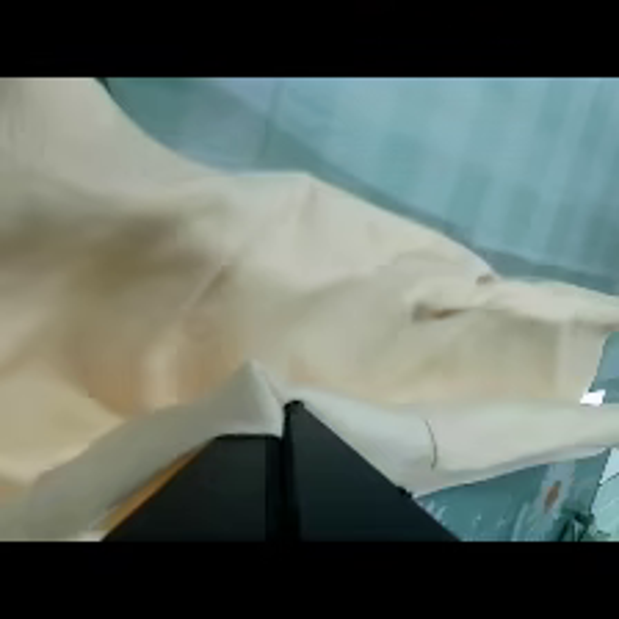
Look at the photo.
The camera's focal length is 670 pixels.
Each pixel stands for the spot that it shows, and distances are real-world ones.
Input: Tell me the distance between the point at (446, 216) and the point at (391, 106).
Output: 9.2 cm.
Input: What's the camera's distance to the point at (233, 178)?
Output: 26.1 cm.
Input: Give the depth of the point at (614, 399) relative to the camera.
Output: 75.0 cm.
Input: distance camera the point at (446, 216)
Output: 39.0 cm.
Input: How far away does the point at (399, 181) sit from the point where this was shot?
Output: 34.6 cm.
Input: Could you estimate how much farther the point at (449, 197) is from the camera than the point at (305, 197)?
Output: 8.8 cm.
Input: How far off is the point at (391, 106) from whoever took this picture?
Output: 32.1 cm.
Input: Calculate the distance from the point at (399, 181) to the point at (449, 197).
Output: 5.2 cm.
